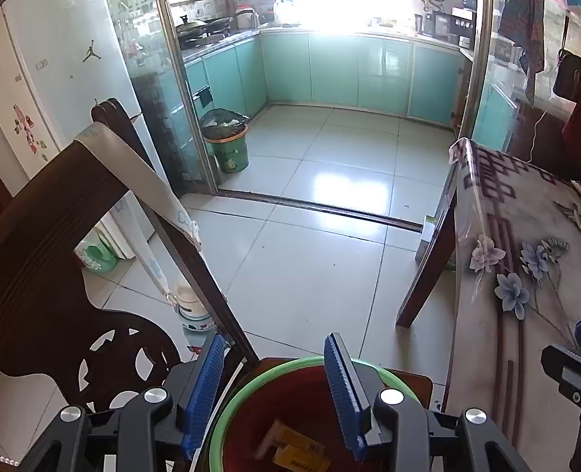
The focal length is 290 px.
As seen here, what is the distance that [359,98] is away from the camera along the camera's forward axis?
2.286 meters

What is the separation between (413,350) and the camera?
0.949 m

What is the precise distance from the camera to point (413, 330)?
1.003 m

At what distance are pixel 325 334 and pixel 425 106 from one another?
2052mm

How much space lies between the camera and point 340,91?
229.6cm

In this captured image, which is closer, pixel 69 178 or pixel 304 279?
pixel 69 178

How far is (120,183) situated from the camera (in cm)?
26.9

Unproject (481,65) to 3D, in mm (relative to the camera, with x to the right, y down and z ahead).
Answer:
(661, -609, 721)

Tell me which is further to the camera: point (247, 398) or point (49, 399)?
point (49, 399)

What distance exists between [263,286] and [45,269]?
102.4 centimetres

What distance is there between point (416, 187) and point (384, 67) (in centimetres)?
114.3

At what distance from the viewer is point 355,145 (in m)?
1.951

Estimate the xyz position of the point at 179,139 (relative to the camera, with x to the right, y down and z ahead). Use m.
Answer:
(-0.600, -0.546, 1.481)

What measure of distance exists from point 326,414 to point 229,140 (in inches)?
60.92

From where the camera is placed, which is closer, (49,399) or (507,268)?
(507,268)

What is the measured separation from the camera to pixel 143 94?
1304mm

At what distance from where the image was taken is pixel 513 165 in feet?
1.534

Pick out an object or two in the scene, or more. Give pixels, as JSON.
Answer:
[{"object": "dark wooden chair seat", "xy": [414, 384]}]
